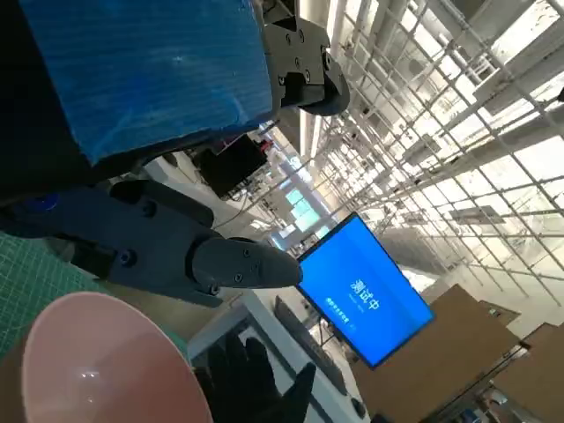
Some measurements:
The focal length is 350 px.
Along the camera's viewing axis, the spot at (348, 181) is 5891 mm out.
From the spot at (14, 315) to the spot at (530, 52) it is 3241 mm.
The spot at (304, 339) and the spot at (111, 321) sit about 881 mm from each other.
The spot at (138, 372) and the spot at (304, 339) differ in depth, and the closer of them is the spot at (138, 372).
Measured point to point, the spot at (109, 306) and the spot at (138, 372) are 76 mm apart.
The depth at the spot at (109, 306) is 332 mm.
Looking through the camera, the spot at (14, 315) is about 335 mm away.
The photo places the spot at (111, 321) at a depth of 336 mm.
